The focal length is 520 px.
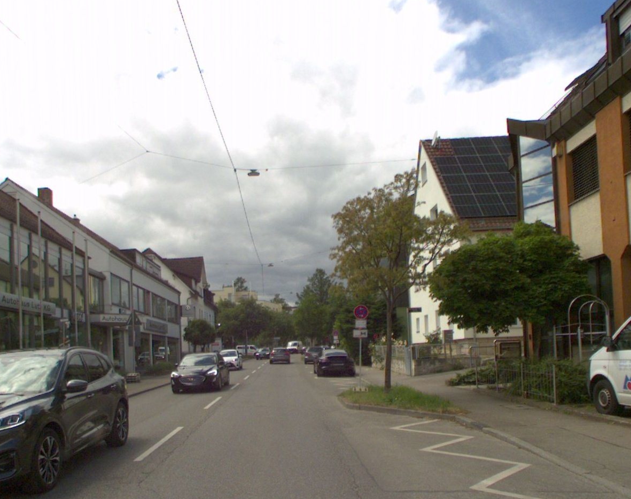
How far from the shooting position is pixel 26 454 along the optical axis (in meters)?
5.00

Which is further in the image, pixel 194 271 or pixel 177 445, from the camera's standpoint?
pixel 194 271

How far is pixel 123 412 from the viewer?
8.04 meters

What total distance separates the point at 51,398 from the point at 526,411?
8796mm

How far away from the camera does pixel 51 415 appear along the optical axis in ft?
17.7

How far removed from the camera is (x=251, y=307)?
79.0m

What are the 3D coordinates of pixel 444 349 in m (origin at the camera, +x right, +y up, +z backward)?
(6.51, -5.16, -27.12)

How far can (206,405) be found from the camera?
501 inches

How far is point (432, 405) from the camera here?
1122 cm

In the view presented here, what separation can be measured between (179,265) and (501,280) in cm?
5522

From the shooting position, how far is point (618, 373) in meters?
9.41

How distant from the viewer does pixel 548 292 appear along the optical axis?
13.4m

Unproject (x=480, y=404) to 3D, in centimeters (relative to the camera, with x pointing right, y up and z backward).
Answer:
(360, -343, -1159)

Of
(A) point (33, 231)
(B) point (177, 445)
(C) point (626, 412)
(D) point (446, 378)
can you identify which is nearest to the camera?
(B) point (177, 445)

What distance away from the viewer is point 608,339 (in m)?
9.50

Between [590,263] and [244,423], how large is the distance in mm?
11443

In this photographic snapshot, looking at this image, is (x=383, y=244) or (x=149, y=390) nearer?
(x=383, y=244)

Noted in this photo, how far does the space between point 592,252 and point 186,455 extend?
12539 mm

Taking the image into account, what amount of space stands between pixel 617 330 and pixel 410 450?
490cm

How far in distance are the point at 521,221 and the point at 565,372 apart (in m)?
5.15

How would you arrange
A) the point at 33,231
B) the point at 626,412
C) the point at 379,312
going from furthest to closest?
the point at 379,312, the point at 33,231, the point at 626,412

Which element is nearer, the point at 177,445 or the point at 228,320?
the point at 177,445

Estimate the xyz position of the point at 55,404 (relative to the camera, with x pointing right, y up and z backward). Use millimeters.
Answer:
(-3086, -1774, -5620)
